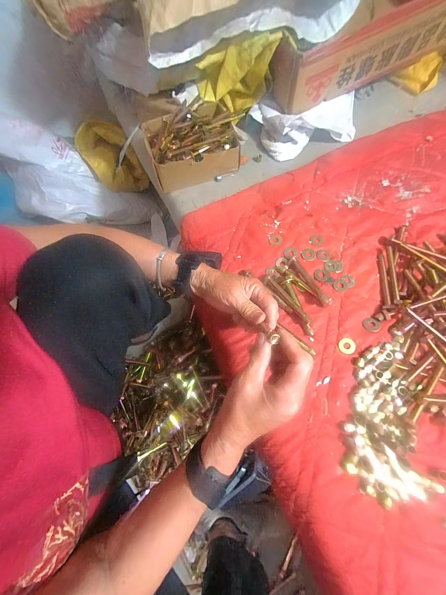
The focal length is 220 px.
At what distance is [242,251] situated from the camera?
419 mm

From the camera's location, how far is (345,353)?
34.9 cm

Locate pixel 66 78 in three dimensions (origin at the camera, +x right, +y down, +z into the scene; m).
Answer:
(-0.593, -0.827, 0.835)

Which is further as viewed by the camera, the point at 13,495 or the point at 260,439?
the point at 260,439

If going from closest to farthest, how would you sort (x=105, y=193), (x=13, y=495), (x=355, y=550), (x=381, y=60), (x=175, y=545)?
(x=13, y=495) < (x=175, y=545) < (x=355, y=550) < (x=381, y=60) < (x=105, y=193)

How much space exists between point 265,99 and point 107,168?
2.067 feet

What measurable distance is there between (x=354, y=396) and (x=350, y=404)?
13 millimetres

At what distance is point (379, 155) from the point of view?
471 mm

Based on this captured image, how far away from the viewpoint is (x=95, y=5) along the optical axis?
0.42 meters

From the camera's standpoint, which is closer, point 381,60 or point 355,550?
point 355,550

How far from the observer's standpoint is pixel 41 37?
2.477 feet

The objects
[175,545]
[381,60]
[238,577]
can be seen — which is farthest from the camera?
[381,60]

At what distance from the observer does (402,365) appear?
0.33 m

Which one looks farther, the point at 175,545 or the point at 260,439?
the point at 260,439

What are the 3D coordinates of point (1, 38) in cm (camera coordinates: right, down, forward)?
(-76.6, -89.4, 76.3)

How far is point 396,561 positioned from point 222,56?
81.1cm

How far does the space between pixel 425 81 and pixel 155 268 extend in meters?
0.82

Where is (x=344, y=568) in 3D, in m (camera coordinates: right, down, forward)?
(0.144, 0.320, 0.261)

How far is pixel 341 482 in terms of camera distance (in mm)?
288

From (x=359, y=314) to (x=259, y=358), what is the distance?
0.772 ft

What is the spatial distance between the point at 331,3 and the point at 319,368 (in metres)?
0.69

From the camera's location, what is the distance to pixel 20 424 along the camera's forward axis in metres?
0.22

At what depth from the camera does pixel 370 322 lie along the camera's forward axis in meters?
0.36
